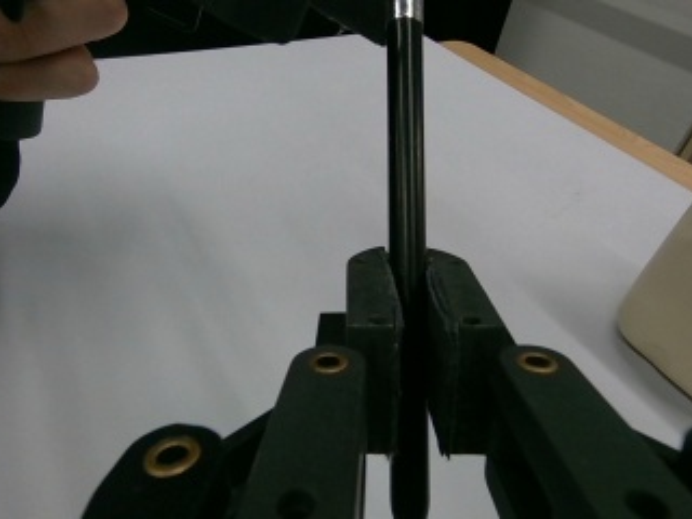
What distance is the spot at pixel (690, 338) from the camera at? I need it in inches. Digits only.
8.5
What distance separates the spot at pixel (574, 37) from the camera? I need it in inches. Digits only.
55.4
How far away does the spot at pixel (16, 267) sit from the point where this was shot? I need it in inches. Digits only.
10.2
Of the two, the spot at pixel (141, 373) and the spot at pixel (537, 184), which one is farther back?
spot at pixel (537, 184)
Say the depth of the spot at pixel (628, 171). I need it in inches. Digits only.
15.4
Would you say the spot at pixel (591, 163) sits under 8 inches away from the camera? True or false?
False
